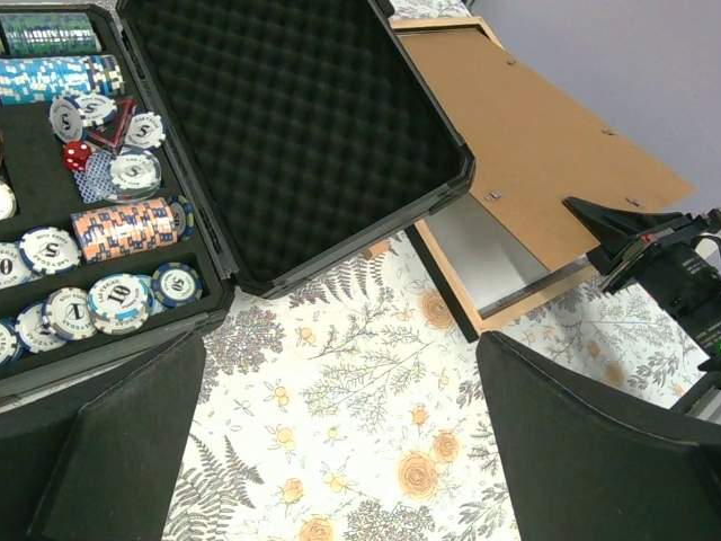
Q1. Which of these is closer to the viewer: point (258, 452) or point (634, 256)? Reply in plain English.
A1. Pretty sure it's point (258, 452).

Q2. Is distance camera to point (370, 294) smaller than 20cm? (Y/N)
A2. N

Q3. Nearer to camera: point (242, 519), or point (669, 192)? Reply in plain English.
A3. It looks like point (242, 519) is nearer.

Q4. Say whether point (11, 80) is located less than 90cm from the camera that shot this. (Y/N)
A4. Y

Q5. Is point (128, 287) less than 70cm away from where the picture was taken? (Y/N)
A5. Y

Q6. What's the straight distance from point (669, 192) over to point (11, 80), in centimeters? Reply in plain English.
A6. About 66.6cm, straight-line.

